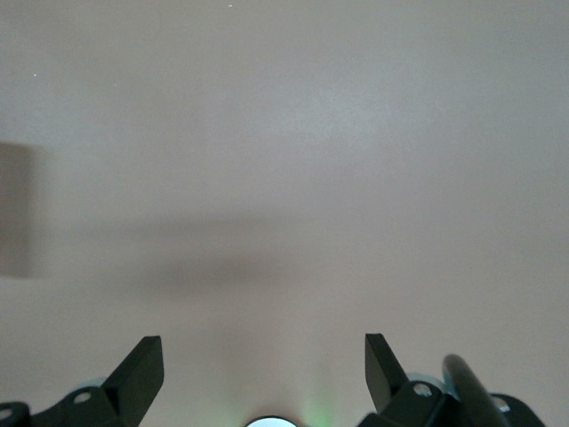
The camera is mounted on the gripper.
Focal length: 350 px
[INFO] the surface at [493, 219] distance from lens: 63.7 cm
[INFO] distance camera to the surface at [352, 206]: 63.3 cm
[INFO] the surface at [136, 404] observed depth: 12.4 cm
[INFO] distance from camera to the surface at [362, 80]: 60.1 cm
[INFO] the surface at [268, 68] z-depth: 59.7 cm
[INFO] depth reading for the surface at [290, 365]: 67.8 cm
